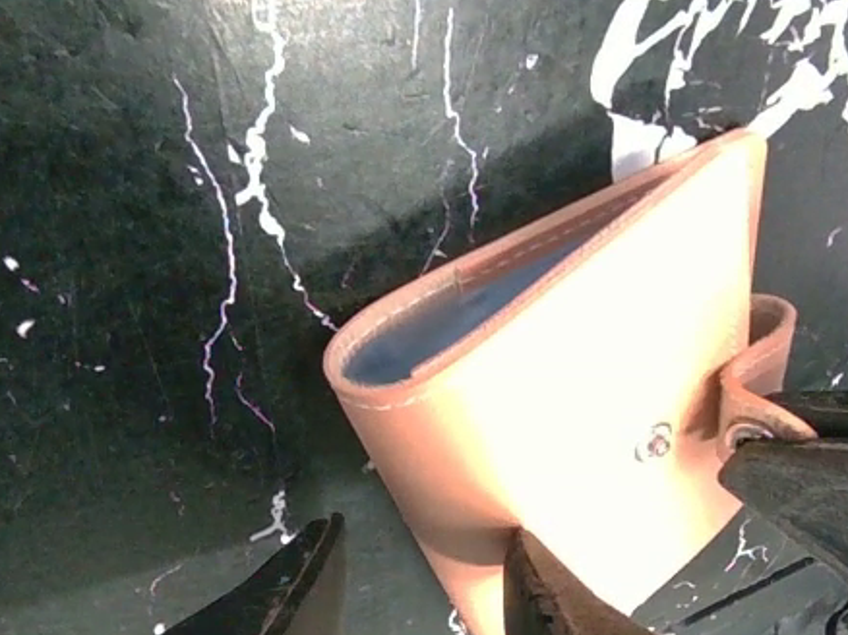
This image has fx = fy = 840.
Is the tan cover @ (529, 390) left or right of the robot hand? Looks like right.
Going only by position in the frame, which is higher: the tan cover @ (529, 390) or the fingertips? In the frame, the tan cover @ (529, 390) appears higher than the fingertips.
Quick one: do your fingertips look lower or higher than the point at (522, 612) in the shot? In the shot, the fingertips appear higher than the point at (522, 612).
